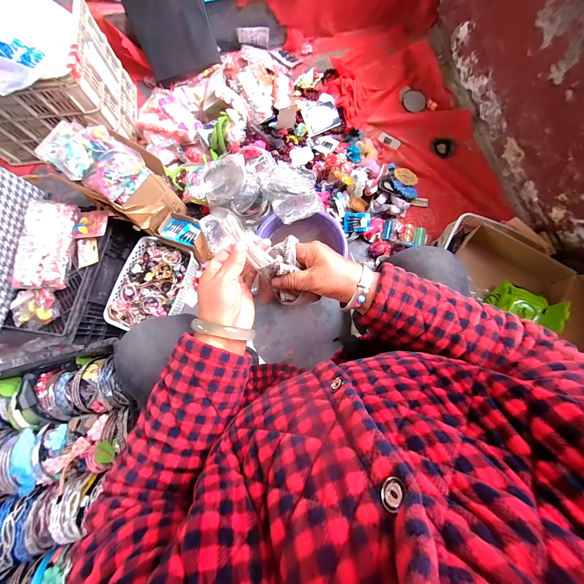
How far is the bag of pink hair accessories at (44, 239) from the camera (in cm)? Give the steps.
Endpoints: (49, 201), (34, 289)
Real size ≈ 23.4 cm
Size in pixels = √((49 − 34)² + (289 − 201)²) = 89 px
Focal length ≈ 250 px
Distance from the camera = focal length × real size / size in pixels = 250 × 23.4 / 89 = 65.7 cm
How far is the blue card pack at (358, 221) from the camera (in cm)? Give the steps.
Endpoints: (343, 223), (370, 223)
Real size ≈ 9.5 cm
Size in pixels = 370 − 343 = 27 px
Distance from the camera = focal length × real size / size in pixels = 250 × 9.5 / 27 = 88.0 cm
